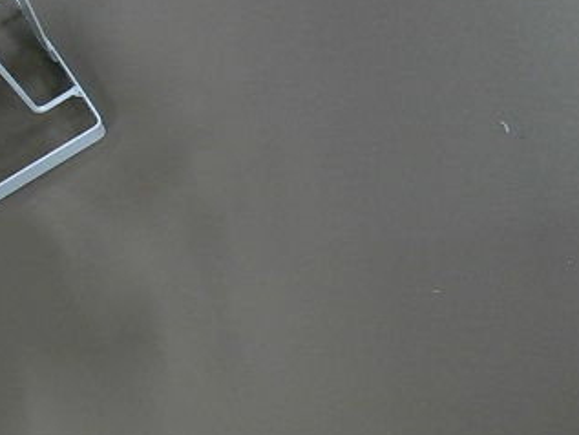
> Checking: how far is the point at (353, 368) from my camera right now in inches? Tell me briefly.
Looks like 17.4 inches.
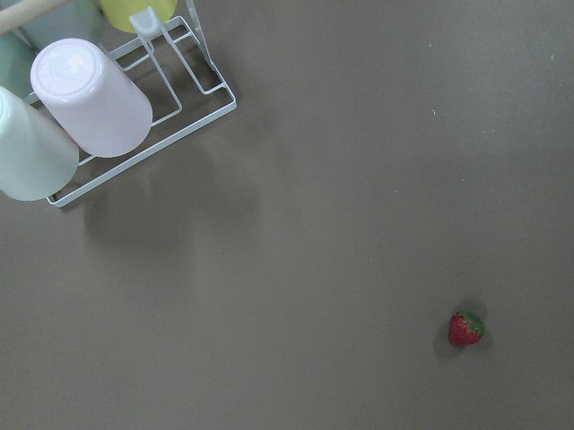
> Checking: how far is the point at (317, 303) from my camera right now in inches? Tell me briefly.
Looks like 16.9 inches.
